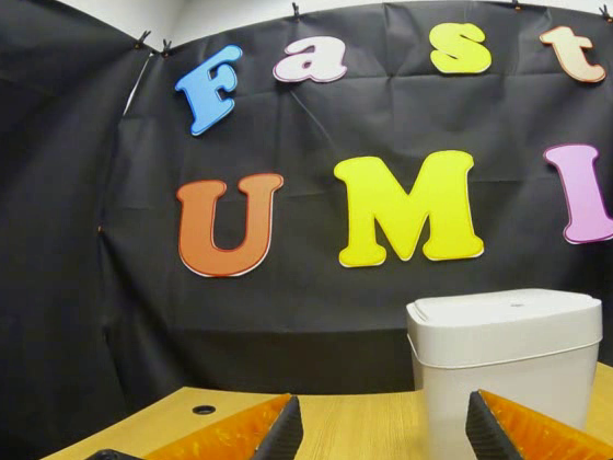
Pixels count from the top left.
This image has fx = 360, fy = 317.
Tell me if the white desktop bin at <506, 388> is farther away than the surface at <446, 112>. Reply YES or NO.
NO

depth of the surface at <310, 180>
Around 0.902 meters

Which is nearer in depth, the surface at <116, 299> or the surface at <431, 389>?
The surface at <431, 389>

